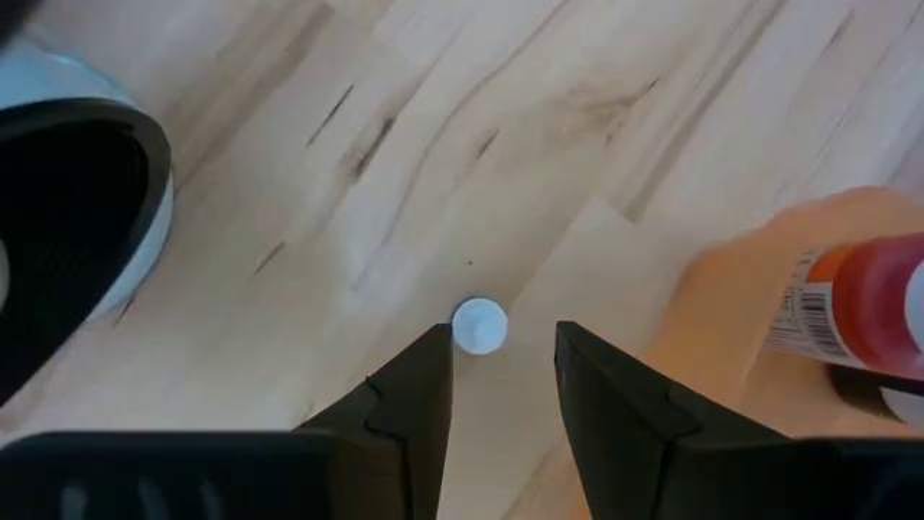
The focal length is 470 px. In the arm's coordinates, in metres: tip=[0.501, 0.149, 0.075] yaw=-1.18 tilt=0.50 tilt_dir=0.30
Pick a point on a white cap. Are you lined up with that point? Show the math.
White cap: at (480, 317)
Spot straight below the gripper: (484, 342)
Error right in the image ~ -0.002 m
Error up in the image ~ 0.009 m
Image right, in the arm's axes = (cos(yaw), sin(yaw)) = (cos(-1.18), sin(-1.18)) = (0.381, -0.925)
Image up, in the arm's axes = (-sin(yaw), cos(yaw)) = (0.925, 0.381)
Move = error right * image right + error up * image up = -0.002 * (0.381, -0.925) + 0.009 * (0.925, 0.381) = (0.008, 0.005) m
Target = tip + move = (0.501, 0.149) + (0.008, 0.005) = (0.509, 0.154) m
Length of the move = sqrt(0.008**2 + 0.005**2) = 0.009 m
Lined up (within 0.02 m)? 0.009 < 0.02, so yes
